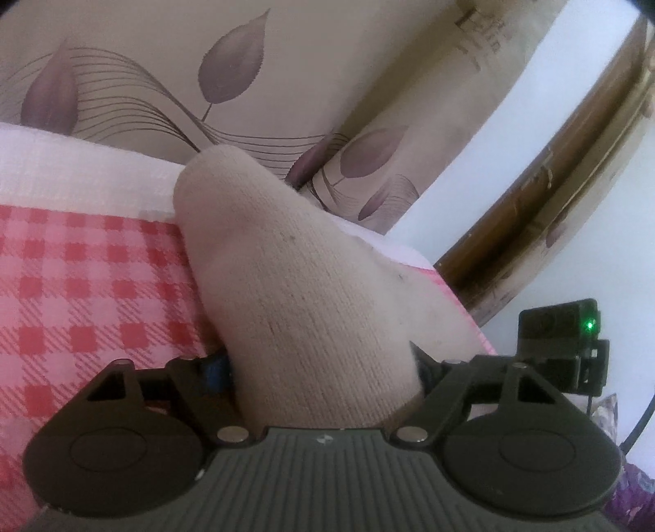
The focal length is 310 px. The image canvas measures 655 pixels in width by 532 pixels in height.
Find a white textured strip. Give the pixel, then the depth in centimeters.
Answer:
(82, 168), 15.2 centimeters

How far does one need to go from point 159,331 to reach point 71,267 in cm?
5.7

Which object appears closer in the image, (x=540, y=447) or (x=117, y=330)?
(x=540, y=447)

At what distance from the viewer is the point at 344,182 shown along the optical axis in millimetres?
348

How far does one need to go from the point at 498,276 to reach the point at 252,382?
1.29 meters

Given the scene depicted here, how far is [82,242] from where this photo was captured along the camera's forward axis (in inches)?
4.84

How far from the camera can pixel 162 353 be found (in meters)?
0.12

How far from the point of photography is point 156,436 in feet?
0.18

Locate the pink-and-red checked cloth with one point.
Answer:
[82, 295]

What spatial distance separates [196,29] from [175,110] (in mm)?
73

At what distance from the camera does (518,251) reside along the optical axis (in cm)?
109.3

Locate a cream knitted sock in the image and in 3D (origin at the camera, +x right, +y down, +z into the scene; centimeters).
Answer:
(287, 278), at (-1.3, 0.2, 10.9)

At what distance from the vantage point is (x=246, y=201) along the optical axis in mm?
132

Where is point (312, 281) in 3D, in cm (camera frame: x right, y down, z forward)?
(-0.4, 0.3, 10.8)

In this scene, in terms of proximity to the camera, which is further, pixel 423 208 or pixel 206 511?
pixel 423 208

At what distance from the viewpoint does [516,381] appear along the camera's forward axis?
0.08 meters

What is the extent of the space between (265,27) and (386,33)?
0.13 metres

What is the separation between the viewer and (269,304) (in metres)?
0.11

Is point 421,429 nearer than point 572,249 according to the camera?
Yes

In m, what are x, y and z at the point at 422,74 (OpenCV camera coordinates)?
(0.102, -0.206, 0.258)
